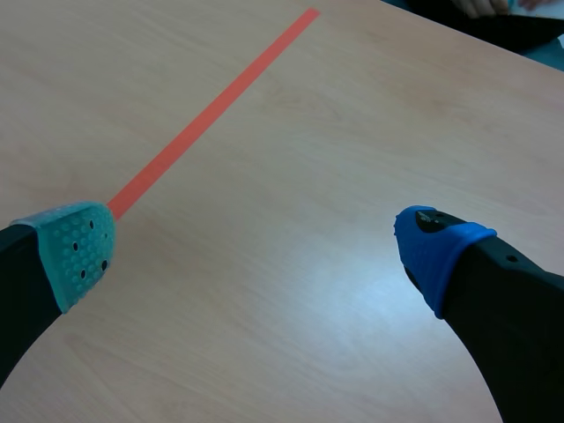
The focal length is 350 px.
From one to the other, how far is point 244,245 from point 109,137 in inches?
7.51

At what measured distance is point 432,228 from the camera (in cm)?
9.3

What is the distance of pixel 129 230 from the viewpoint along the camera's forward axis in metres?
0.312

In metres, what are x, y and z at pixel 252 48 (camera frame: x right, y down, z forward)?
(-0.047, -0.218, 0.462)

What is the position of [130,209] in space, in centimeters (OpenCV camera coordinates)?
(-14.7, 0.0, 32.3)

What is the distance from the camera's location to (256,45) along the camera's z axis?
465mm

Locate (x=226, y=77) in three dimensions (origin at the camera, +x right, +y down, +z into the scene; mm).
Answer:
(-75, -164, 427)

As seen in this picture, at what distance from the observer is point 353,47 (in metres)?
0.486

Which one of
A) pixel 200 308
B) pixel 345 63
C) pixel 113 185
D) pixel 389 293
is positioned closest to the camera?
pixel 200 308

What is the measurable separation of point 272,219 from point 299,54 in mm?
259

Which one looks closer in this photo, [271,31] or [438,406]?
[438,406]

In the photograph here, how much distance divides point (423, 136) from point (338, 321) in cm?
24.9

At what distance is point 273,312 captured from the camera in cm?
28.9

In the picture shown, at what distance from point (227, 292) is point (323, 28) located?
0.408 metres

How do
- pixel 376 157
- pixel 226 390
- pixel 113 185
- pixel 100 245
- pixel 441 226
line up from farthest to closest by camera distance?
pixel 376 157 > pixel 113 185 > pixel 226 390 > pixel 100 245 > pixel 441 226

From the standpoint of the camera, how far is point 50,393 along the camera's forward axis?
24.3cm

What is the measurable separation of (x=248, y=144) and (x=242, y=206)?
0.258 ft

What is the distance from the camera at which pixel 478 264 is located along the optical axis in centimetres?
7.8

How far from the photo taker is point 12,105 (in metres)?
0.370

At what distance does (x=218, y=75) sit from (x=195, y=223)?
20.8 centimetres

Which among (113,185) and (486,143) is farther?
(486,143)

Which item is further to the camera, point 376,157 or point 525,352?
point 376,157

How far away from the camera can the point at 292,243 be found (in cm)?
32.3
